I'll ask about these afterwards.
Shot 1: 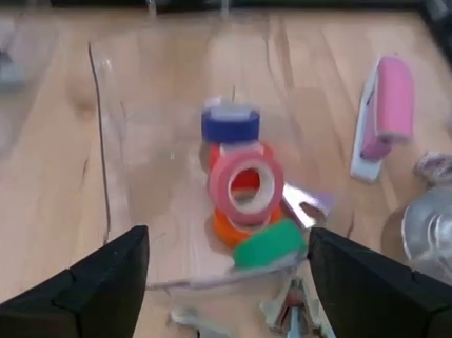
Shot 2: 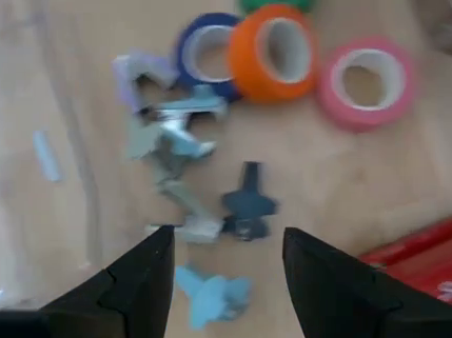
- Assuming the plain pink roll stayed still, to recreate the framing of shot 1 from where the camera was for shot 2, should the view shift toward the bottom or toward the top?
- Toward the top.
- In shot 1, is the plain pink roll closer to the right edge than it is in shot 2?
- No.
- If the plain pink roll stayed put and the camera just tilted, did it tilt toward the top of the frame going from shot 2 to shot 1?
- Yes.
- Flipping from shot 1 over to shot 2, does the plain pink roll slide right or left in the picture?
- Right.
